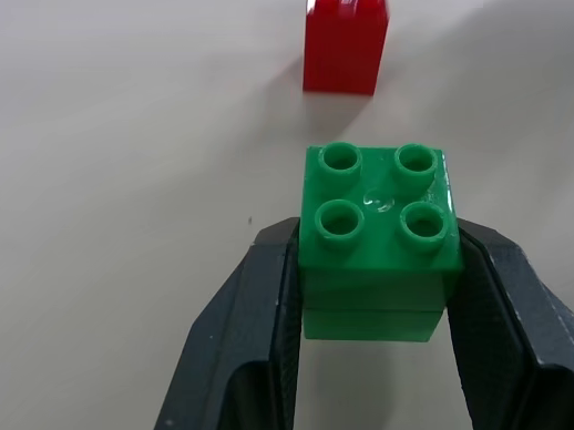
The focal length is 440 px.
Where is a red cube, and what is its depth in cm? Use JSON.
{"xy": [347, 11], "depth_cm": 16.7}
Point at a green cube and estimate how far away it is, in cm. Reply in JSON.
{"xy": [379, 236], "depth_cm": 8.1}
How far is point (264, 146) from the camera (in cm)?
16.6
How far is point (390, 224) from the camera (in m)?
0.082
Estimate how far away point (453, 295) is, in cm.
8.5
